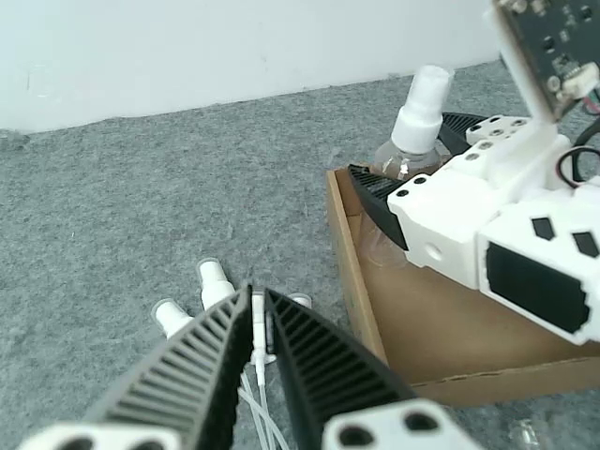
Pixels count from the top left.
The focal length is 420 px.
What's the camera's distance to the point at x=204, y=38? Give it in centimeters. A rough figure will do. 44
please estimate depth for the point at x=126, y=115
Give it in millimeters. 477
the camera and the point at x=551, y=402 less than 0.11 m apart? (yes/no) No.
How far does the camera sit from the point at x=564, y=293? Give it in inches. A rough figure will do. 6
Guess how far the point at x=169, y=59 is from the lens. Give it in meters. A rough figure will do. 0.44
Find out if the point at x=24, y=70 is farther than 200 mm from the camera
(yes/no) Yes.
